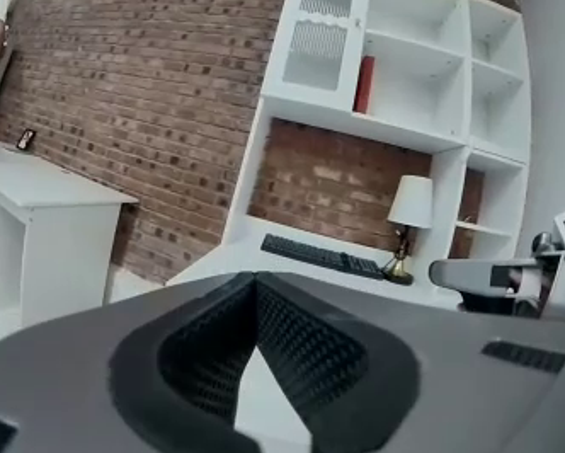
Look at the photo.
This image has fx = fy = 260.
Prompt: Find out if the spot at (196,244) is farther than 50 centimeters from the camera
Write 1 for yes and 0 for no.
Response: 1

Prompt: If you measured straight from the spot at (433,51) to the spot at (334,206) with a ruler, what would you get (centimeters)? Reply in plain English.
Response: approx 71.8 centimeters

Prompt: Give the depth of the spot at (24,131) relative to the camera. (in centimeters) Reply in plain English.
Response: Maybe 111.9 centimeters.

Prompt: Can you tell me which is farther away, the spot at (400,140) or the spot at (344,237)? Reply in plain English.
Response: The more distant is the spot at (344,237).

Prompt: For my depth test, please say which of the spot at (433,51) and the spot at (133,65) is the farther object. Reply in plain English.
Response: That would be the spot at (133,65).

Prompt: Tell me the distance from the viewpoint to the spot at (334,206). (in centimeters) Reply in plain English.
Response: It's 110.3 centimeters away.

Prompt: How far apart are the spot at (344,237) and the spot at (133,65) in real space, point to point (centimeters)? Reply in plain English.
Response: That's roughly 137.4 centimeters.

